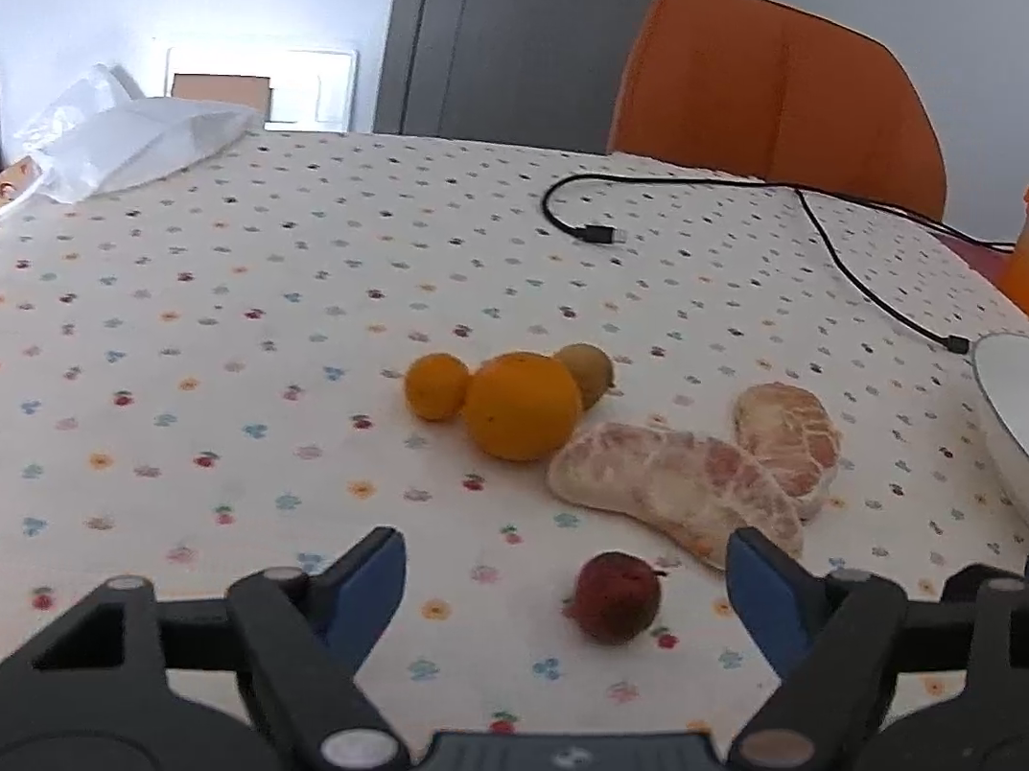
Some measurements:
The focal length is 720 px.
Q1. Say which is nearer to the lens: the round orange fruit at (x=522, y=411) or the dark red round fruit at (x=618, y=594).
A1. the dark red round fruit

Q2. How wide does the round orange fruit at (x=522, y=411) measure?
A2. about 3.8 cm

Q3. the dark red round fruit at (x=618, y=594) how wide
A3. about 2.4 cm

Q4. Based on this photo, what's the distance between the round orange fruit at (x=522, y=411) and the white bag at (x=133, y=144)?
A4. about 28.7 cm

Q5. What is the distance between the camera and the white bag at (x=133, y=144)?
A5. about 33.1 cm

